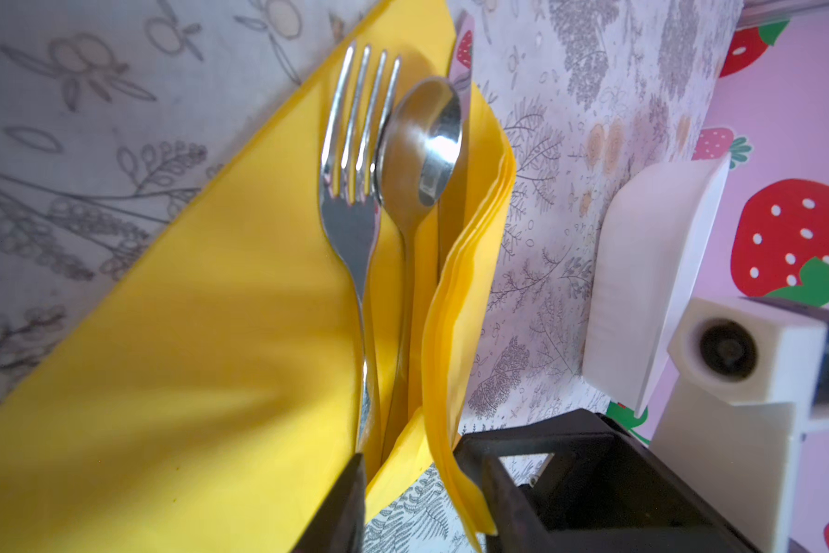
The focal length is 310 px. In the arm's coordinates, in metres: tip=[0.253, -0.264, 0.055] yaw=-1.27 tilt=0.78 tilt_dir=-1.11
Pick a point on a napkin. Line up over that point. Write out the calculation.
Napkin: at (174, 438)
Going straight down, the gripper lands at: (346, 402)
Error right in the picture ≈ -0.050 m
Error up in the picture ≈ 0.017 m, after correcting for the viewing angle (in raw pixels, the point is below the landing spot)
Picture right, in the arm's axes = (cos(yaw), sin(yaw)) = (cos(-1.27), sin(-1.27)) = (0.296, -0.955)
Picture up, in the arm's axes = (-sin(yaw), cos(yaw)) = (0.955, 0.296)
Move = error right * picture right + error up * picture up = -0.050 * (0.296, -0.955) + 0.017 * (0.955, 0.296) = (0.001, 0.053) m
Target = tip + move = (0.253, -0.264) + (0.001, 0.053) = (0.254, -0.211) m
Distance to move = sqrt(0.001^2 + 0.053^2) = 0.053 m
Lined up before moving (within 0.02 m)? 0.053 >= 0.02, so no
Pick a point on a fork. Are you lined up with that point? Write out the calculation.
Fork: at (350, 211)
Going straight down, the gripper lands at: (346, 402)
Error right in the picture ≈ 0.007 m
Error up in the picture ≈ 0.068 m
Picture right, in the arm's axes = (cos(yaw), sin(yaw)) = (cos(-1.27), sin(-1.27)) = (0.296, -0.955)
Picture up, in the arm's axes = (-sin(yaw), cos(yaw)) = (0.955, 0.296)
Move = error right * picture right + error up * picture up = 0.007 * (0.296, -0.955) + 0.068 * (0.955, 0.296) = (0.067, 0.013) m
Target = tip + move = (0.253, -0.264) + (0.067, 0.013) = (0.320, -0.251) m
Distance to move = sqrt(0.067^2 + 0.013^2) = 0.068 m
Lined up (within 0.02 m)? 0.068 >= 0.02, so no
